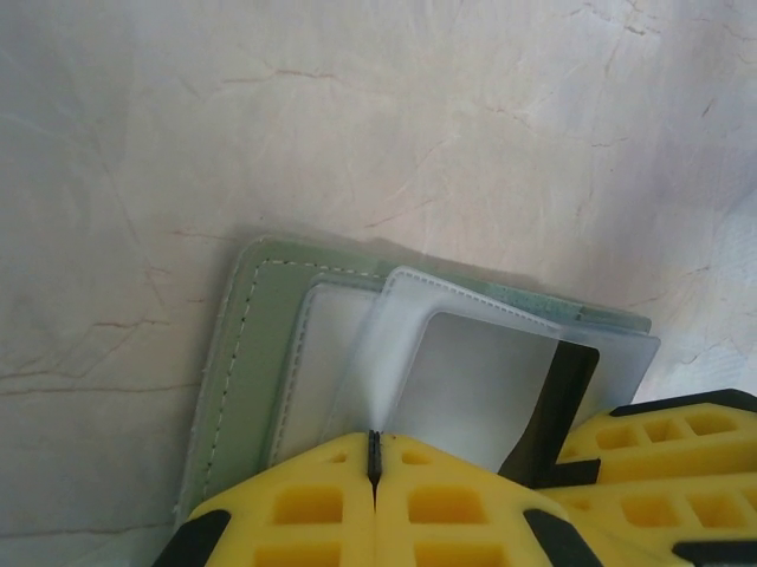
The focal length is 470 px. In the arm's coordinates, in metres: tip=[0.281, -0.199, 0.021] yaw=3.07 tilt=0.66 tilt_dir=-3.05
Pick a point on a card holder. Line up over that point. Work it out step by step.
Card holder: pixel (254, 353)
Going straight down, the gripper lands at: (355, 442)
Error right in the image: about -0.021 m
Error up in the image: about 0.029 m
Image right, in the arm's axes = (cos(yaw), sin(yaw)) = (cos(3.07), sin(3.07)) = (-0.997, 0.072)
Image up, in the arm's axes = (-sin(yaw), cos(yaw)) = (-0.072, -0.997)
Move = error right * image right + error up * image up = -0.021 * (-0.997, 0.072) + 0.029 * (-0.072, -0.997) = (0.019, -0.030) m
New position = tip + move = (0.281, -0.199) + (0.019, -0.030) = (0.300, -0.229) m
Length of the move = sqrt(0.019^2 + (-0.030)^2) = 0.036 m
Already lined up (within 0.02 m)? 0.036 >= 0.02, so no
